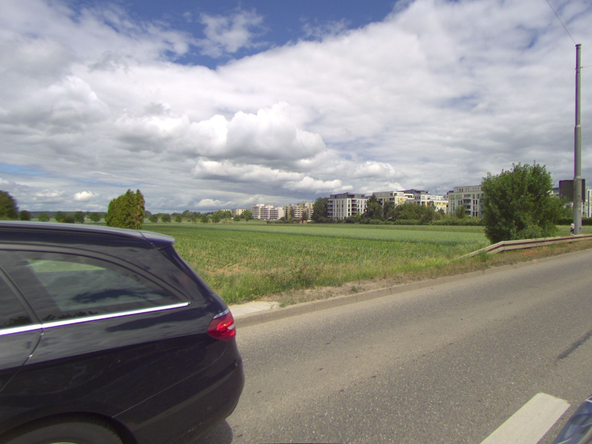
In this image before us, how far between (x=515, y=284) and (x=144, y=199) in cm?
2016

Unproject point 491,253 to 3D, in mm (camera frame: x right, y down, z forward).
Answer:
(6153, 946, 11481)

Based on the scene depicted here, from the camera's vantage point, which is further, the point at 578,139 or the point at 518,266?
the point at 578,139

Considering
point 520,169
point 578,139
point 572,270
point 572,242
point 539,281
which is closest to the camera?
point 539,281

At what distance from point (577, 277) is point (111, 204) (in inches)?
983

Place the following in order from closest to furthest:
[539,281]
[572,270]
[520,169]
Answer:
[539,281] → [572,270] → [520,169]

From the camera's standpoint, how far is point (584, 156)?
64.9 ft

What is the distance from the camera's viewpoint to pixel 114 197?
25760 millimetres

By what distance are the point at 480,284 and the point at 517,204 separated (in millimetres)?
7788

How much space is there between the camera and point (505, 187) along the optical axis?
14501 mm

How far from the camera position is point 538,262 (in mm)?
12029

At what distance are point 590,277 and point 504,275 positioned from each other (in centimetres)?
204

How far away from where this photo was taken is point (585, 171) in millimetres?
19739

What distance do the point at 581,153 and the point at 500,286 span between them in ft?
55.7

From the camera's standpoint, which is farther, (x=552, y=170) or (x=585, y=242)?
(x=585, y=242)

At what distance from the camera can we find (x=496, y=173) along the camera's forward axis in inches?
629

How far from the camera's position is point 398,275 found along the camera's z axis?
7.76 m

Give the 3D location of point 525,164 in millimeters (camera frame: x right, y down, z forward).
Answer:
(9084, -2207, 14371)

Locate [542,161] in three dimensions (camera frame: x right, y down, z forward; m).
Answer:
(10.06, -2.36, 14.80)

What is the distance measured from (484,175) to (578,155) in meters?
8.41

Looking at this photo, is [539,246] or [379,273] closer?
[379,273]

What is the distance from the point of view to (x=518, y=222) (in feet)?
47.9

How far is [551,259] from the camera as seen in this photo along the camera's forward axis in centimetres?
1283
